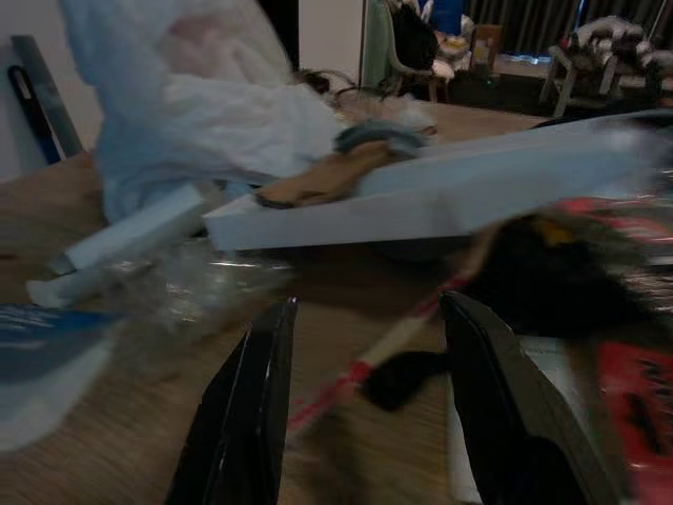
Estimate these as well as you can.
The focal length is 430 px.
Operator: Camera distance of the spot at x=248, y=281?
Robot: It's 207 mm away.
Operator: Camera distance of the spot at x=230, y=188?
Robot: It's 250 mm away.
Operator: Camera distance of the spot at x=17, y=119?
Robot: It's 652 mm away.
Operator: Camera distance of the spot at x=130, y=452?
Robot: It's 142 mm away.
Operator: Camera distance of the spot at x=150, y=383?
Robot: It's 164 mm away.
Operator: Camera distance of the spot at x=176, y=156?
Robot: It's 241 mm away.
